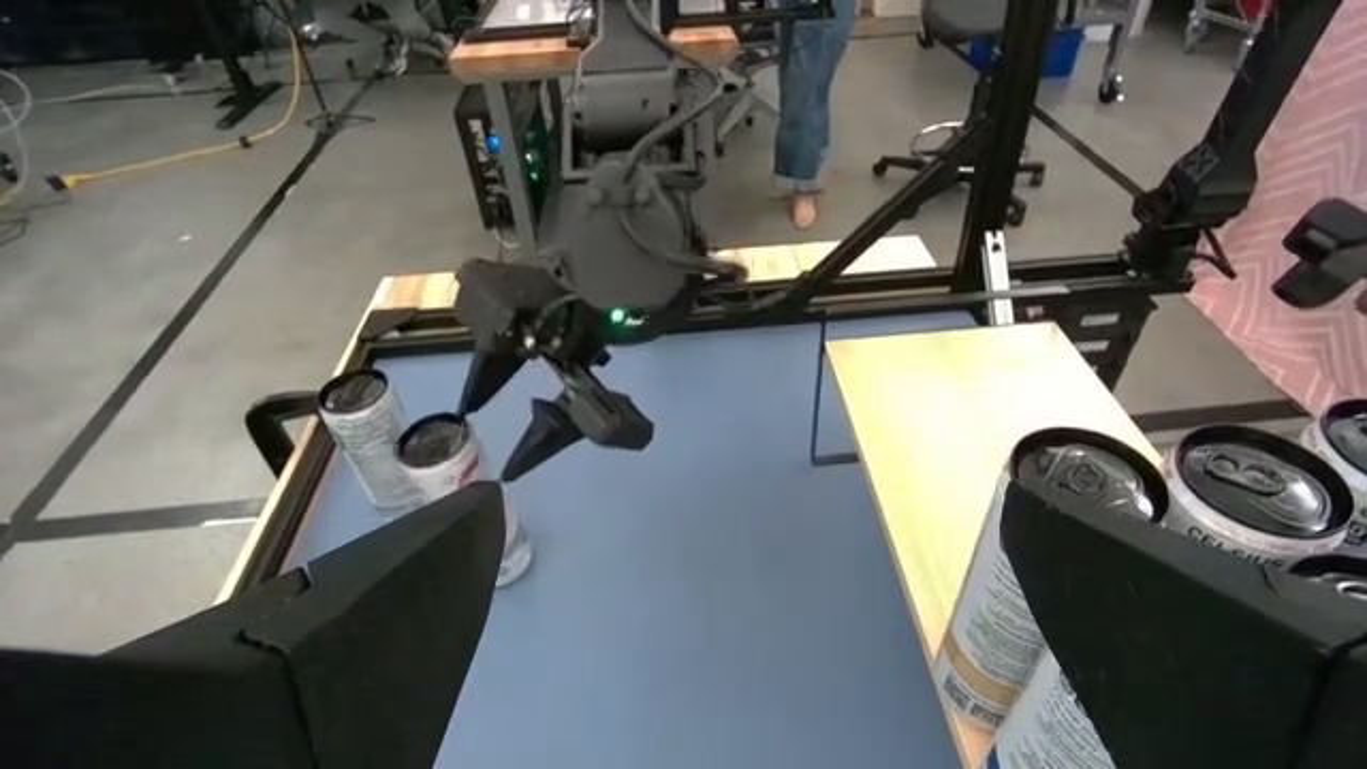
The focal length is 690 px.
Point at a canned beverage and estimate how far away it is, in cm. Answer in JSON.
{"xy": [357, 398], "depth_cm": 56.5}
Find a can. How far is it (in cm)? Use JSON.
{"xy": [1075, 466], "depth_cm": 27.2}
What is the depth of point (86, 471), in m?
1.772
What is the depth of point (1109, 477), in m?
0.267
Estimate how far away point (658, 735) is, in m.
0.525
